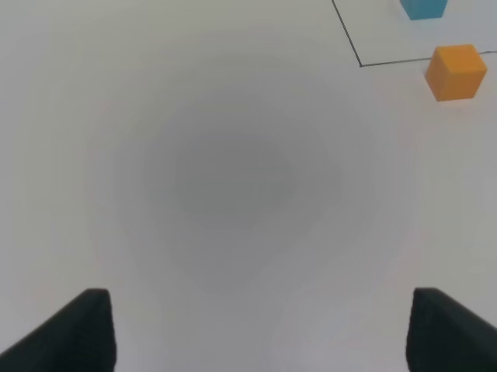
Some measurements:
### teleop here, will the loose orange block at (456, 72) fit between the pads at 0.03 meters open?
No.

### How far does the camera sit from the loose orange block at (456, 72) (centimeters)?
Roughly 46.7 centimeters.

